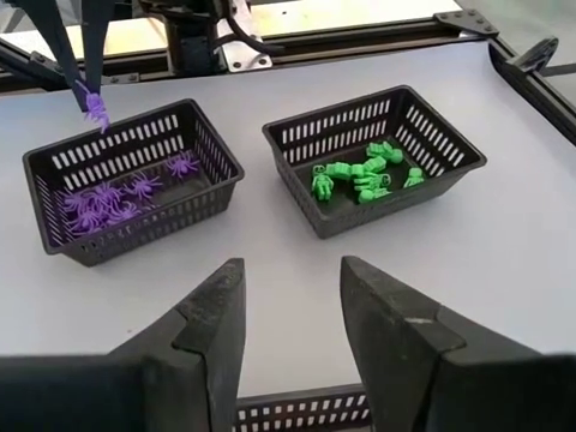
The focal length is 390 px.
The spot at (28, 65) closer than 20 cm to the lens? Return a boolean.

false

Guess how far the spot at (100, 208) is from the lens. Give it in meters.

Roughly 0.325 m.

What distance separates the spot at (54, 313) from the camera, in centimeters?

Looks like 28.1 cm.

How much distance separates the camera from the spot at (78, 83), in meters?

Around 0.228 m.

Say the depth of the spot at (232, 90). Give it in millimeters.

About 434 mm.

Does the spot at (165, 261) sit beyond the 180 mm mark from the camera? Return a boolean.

true

